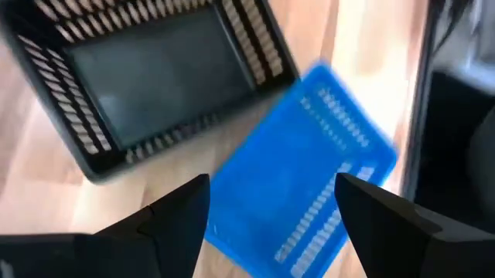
1. What translation, sideways and vertical only, points the jaws at the black basket at (143, 66)?
9.6 centimeters left and 4.3 centimeters up, roughly.
2. From the tips of the fingers, how far forward along the approach axis is the black basket at (143, 66)?
Looks like 11.1 centimeters.
3. From the fingertips, how would one move along the gripper's axes to arrive at the blue basket at (275, 228)?
1.4 centimeters right, 10.4 centimeters down and 9.8 centimeters forward to reach the blue basket at (275, 228).
